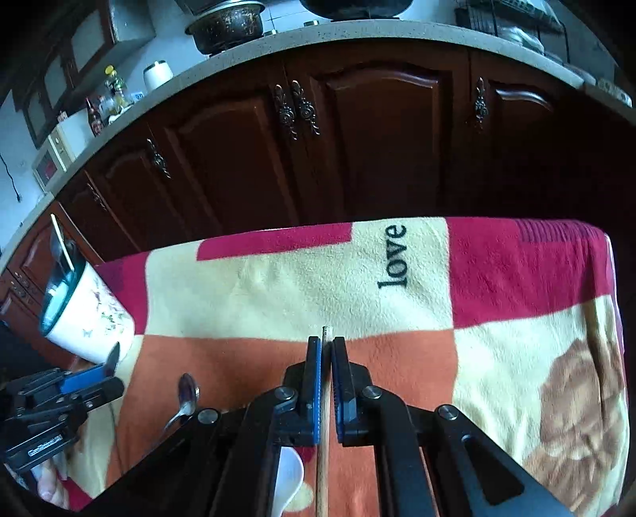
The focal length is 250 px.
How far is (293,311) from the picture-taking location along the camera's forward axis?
217 mm

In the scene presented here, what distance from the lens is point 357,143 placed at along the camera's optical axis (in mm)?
505

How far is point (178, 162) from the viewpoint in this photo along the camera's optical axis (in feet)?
1.812

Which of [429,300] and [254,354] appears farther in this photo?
[254,354]

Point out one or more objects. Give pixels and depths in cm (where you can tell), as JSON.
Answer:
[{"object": "single wooden chopstick", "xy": [325, 418]}, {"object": "dark cabinet doors", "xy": [358, 139], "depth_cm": 49.8}]

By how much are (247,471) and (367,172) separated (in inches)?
24.77

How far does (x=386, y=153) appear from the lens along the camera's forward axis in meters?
0.519

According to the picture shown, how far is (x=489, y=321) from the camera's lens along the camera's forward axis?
0.173 meters

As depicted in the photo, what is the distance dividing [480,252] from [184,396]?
11.75 inches

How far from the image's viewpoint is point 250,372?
0.202 metres

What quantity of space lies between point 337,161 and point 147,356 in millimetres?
560

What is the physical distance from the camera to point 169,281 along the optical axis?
252 millimetres

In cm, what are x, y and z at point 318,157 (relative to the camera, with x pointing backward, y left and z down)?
(-54.6, 0.4, -30.6)

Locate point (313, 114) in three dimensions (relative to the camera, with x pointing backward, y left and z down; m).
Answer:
(-0.454, 0.015, -0.375)

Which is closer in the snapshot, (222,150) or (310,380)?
(310,380)

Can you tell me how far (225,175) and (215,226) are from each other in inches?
8.15

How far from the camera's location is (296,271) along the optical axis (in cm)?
21.9

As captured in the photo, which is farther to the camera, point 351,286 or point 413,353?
point 351,286
